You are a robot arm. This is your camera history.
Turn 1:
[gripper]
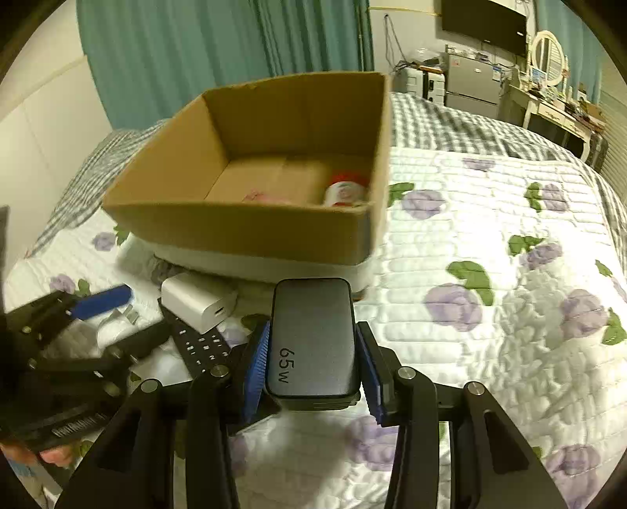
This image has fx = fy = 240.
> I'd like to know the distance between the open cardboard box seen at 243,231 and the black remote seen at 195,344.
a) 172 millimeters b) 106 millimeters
b) 106 millimeters
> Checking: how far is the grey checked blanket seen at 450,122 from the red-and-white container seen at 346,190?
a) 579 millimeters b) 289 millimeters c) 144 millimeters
b) 289 millimeters
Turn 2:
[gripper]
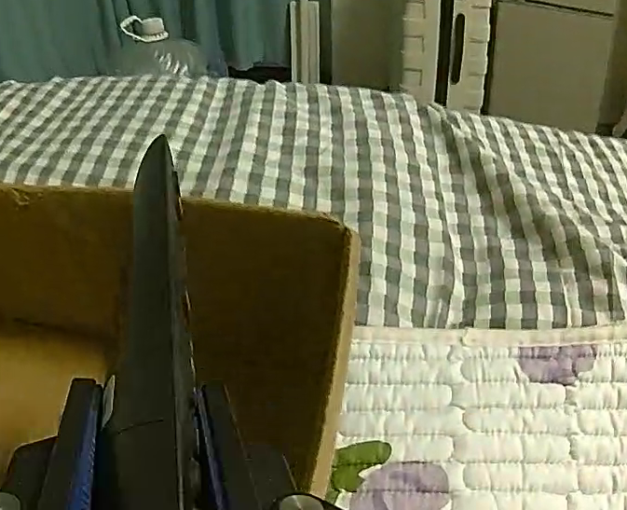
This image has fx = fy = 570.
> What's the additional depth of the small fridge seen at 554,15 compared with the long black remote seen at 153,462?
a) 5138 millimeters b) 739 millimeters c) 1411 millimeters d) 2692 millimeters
c) 1411 millimeters
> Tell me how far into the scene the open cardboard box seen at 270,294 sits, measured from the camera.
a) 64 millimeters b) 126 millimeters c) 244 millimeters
c) 244 millimeters
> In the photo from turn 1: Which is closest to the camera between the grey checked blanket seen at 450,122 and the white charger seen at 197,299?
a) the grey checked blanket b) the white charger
b) the white charger
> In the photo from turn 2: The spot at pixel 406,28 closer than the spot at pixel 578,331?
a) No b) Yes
a) No
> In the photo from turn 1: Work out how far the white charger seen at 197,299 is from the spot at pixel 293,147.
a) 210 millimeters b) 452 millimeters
a) 210 millimeters
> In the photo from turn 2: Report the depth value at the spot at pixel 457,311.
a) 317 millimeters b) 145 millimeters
a) 317 millimeters
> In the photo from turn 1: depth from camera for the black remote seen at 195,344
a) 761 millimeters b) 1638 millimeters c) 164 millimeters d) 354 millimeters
c) 164 millimeters
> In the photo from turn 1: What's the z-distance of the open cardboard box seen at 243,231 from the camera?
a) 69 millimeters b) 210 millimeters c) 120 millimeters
c) 120 millimeters
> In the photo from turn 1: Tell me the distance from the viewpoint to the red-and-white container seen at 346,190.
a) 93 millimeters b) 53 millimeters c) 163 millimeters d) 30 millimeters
c) 163 millimeters
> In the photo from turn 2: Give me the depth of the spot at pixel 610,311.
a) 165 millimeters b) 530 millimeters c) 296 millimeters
c) 296 millimeters
